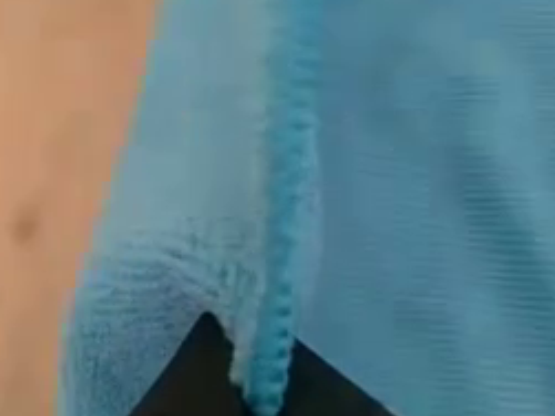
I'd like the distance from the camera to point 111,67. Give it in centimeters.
18 cm
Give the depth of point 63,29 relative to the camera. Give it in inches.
7 in
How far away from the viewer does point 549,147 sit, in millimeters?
174 mm
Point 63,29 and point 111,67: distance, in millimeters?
18 mm
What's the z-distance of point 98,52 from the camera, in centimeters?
18 cm
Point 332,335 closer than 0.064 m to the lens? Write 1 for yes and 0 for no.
0
